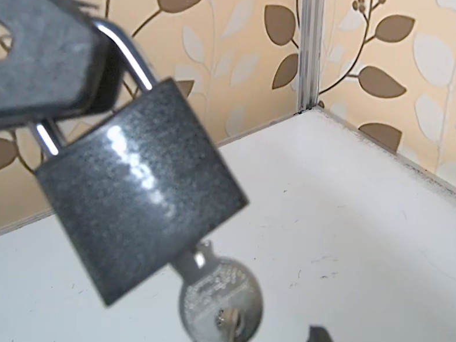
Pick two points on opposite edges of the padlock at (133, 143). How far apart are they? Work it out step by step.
Actual size: about 3.1 cm
Opposite edges: (47, 197), (190, 108)
Size in the image = sqrt((190 - 47)^2 + (197 - 108)^2) = 168 px
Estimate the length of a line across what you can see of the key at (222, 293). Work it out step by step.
Actual size: about 1.6 cm
Opposite edges: (179, 299), (260, 289)
Size in the image = sqrt((260 - 179)^2 + (299 - 289)^2) = 82 px
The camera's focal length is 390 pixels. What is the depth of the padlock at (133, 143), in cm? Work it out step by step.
Distance = focal length * actual size / size in the image = 390 * 3.1 / 168 = 7.2 cm
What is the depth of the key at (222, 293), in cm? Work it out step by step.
Distance = focal length * actual size / size in the image = 390 * 1.6 / 82 = 7.6 cm
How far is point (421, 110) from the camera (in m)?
0.68
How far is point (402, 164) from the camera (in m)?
0.69
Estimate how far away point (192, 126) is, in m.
0.08
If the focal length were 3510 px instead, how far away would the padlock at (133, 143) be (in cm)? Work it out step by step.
Distance = focal length * actual size / size in the image = 3510 * 3.1 / 168 = 64.8 cm
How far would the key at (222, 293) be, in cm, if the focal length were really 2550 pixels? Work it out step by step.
Distance = focal length * actual size / size in the image = 2550 * 1.6 / 82 = 49.8 cm
